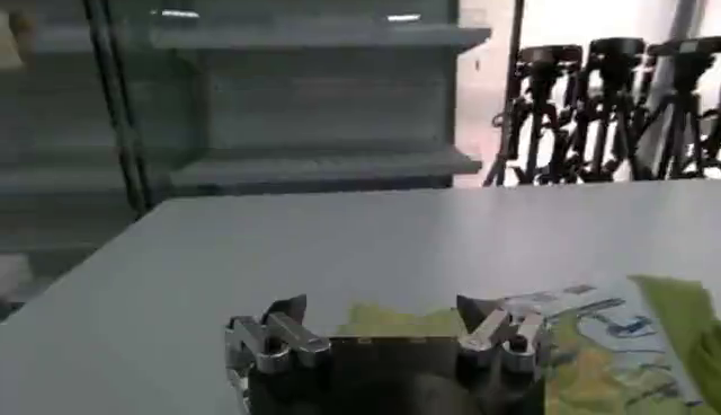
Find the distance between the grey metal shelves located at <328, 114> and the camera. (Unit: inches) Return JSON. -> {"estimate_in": 53.9}
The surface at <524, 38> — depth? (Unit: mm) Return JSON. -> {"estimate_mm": 1546}
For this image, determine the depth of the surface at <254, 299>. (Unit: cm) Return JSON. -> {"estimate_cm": 34.8}
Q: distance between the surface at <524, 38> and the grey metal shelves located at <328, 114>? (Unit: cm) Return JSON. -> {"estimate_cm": 90.0}
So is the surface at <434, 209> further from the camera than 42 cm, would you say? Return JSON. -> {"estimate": true}
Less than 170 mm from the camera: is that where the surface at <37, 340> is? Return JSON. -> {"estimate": false}
